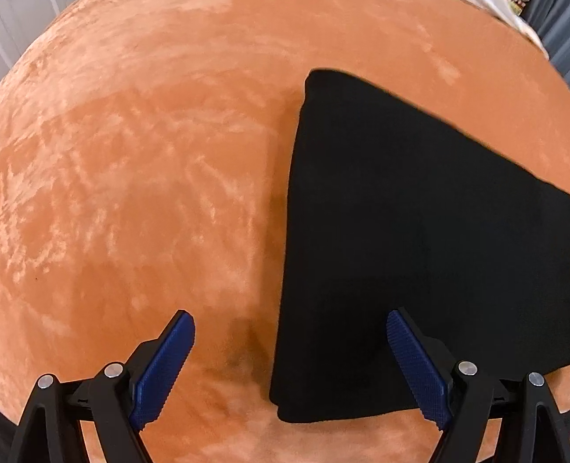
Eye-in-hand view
I need to know which of the orange bed at pixel (115, 165) and pixel (171, 29) is farther from the camera. Pixel (171, 29).
I need to know which of pixel (244, 153) and pixel (330, 164) is farther from the camera. Pixel (244, 153).
I need to know which of pixel (86, 167) and pixel (444, 224) is farther from the camera. Pixel (86, 167).
